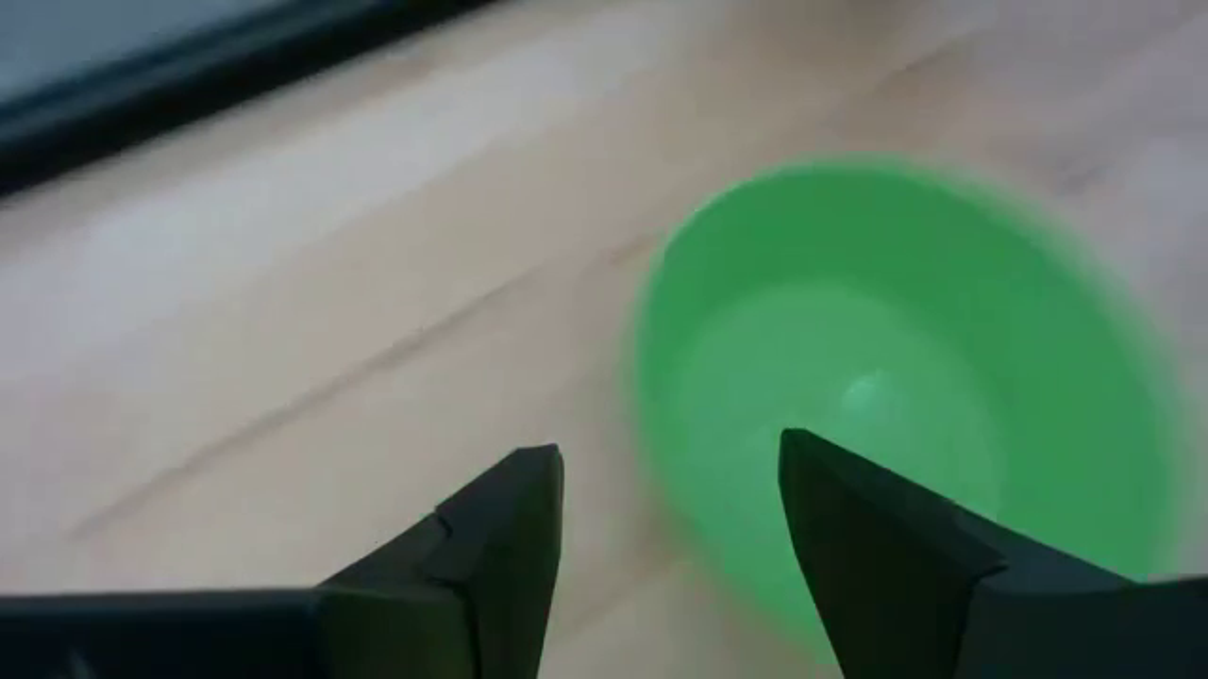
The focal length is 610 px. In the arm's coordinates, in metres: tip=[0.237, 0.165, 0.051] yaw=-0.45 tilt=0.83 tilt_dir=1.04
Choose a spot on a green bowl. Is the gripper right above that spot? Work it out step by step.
Green bowl: at (878, 312)
Spot straight below the gripper: (625, 527)
Offset right in the picture ≈ 0.065 m
Offset up in the picture ≈ 0.051 m
Picture right, in the arm's axes = (cos(yaw), sin(yaw)) = (cos(-0.45), sin(-0.45)) = (0.900, -0.435)
Picture up, in the arm's axes = (-sin(yaw), cos(yaw)) = (0.435, 0.900)
Move = offset right * picture right + offset up * picture up = 0.065 * (0.900, -0.435) + 0.051 * (0.435, 0.900) = (0.081, 0.018) m
Target = tip + move = (0.237, 0.165) + (0.081, 0.018) = (0.318, 0.183) m
Length of the move = sqrt(0.081^2 + 0.018^2) = 0.083 m
Lined up (within 0.02 m)? 0.083 >= 0.02, so no
